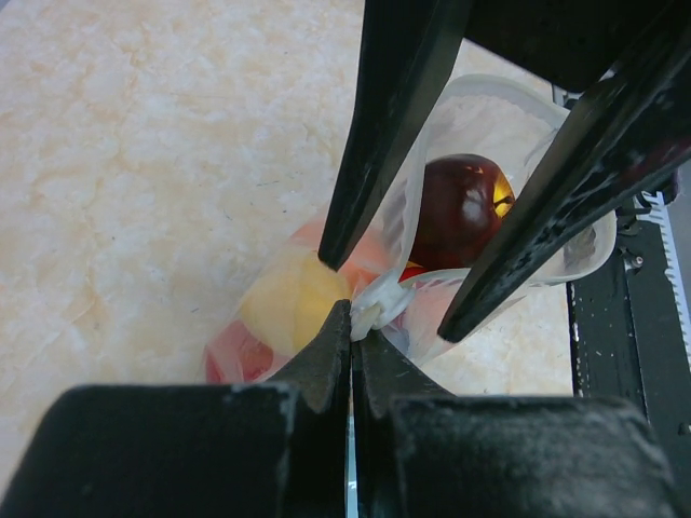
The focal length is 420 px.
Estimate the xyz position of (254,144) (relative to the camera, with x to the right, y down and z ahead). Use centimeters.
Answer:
(-10.8, -12.9, 46.9)

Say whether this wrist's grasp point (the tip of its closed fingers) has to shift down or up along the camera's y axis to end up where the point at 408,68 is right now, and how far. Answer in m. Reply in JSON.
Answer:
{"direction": "up", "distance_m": 0.055}

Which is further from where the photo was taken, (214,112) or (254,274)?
(214,112)

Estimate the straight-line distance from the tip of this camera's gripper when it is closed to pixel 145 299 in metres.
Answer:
0.299

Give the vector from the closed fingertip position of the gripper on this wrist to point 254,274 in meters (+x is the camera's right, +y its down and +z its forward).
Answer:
(-0.094, -0.005, 0.255)

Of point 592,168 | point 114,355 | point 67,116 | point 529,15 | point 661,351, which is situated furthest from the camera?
point 67,116

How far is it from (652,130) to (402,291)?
0.210ft

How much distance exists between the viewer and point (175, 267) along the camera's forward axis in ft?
1.305

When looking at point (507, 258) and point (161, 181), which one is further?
point (161, 181)

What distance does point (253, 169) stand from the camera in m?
0.454

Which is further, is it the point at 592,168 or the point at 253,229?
the point at 253,229

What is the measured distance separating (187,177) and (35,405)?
24.3cm

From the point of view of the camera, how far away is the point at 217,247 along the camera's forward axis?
41.1 cm

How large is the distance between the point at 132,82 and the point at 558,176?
1.761 ft

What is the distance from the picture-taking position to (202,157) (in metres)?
0.454

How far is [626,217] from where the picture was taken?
0.478 meters

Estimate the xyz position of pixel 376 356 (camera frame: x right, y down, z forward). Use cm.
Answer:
(0.6, 2.2, 9.6)

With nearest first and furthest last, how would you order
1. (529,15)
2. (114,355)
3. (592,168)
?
(592,168)
(529,15)
(114,355)

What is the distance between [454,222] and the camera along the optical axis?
0.782ft

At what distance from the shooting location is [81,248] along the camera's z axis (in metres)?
0.394

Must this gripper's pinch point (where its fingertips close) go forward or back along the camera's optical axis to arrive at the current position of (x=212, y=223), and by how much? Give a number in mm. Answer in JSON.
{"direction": "forward", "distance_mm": 272}

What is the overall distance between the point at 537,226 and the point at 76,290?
410 mm

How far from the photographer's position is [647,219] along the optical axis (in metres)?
0.486

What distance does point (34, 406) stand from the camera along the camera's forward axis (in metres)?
0.334

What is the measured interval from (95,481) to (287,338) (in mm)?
195

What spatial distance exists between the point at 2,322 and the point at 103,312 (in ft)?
0.263

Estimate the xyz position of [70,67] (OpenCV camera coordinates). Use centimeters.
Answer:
(-32.6, -22.3, 48.4)
